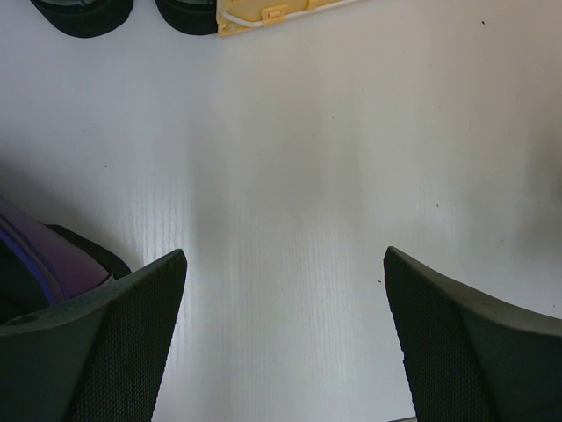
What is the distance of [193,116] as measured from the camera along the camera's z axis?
292 millimetres

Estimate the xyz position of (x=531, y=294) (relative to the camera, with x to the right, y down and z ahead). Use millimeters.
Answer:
(261, 87, 361)

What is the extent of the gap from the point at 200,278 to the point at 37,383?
23.4 cm

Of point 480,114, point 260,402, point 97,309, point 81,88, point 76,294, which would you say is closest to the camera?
point 97,309

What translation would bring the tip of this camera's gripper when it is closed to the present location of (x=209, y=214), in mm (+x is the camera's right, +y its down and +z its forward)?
(-64, -17, 145)

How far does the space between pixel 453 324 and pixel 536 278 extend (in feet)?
1.178

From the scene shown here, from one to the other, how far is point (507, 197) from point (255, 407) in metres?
0.323

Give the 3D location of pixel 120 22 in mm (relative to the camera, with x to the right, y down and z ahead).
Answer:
(-135, -155, 278)

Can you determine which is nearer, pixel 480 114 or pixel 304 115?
pixel 304 115

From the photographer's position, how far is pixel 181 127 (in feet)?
0.951

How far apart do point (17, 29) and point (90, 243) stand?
175mm

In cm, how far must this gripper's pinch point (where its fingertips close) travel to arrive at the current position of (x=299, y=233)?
16.1

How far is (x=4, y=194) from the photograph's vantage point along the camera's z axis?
0.263 metres

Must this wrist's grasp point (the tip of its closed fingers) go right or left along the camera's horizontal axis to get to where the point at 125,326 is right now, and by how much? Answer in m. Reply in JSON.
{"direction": "left", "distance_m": 0.042}

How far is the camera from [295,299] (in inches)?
12.18

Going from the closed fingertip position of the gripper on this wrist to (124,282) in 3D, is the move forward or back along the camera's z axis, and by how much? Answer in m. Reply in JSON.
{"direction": "back", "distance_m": 0.045}

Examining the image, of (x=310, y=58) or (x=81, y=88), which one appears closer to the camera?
(x=81, y=88)

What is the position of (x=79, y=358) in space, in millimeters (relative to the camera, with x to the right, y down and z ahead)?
(-44, 31, 73)

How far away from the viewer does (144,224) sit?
28.4 cm

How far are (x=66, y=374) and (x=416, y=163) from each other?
0.326 meters

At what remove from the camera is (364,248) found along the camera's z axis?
1.059 ft

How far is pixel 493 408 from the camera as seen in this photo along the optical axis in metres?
0.071

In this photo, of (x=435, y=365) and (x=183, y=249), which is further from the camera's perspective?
(x=183, y=249)

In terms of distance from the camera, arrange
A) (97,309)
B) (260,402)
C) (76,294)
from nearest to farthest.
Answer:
(97,309) → (76,294) → (260,402)

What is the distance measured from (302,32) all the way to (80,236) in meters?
0.259

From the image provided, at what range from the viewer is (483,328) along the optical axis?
7.2 cm

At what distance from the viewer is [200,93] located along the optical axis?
11.54 inches
